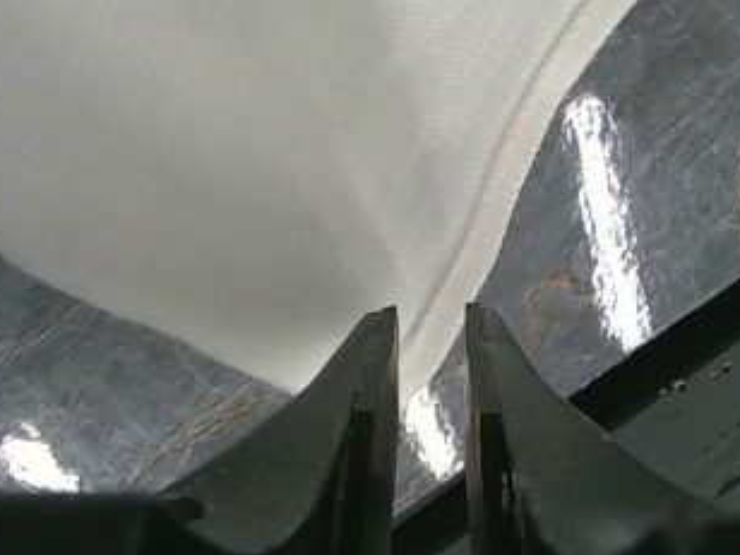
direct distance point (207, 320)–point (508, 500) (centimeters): 11
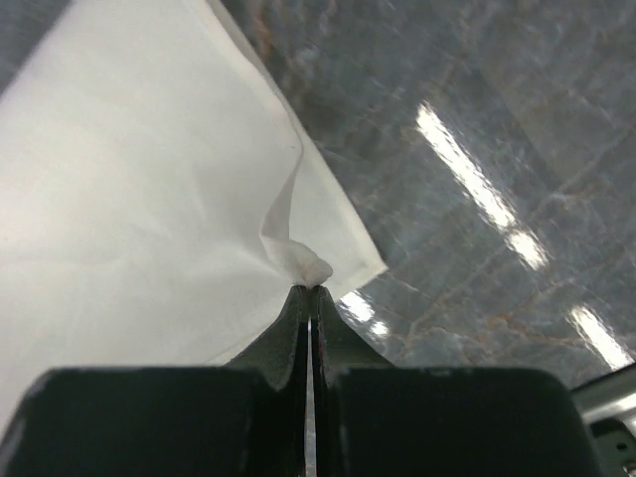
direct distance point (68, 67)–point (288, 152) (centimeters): 14
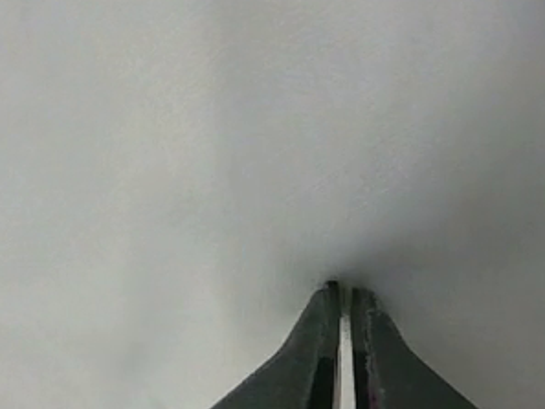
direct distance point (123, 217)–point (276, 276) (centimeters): 4
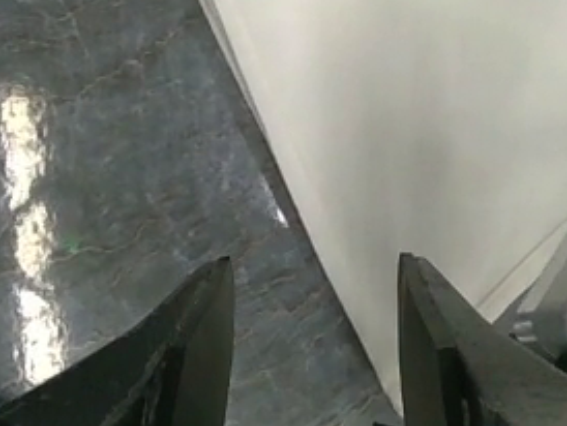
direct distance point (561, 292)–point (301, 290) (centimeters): 15
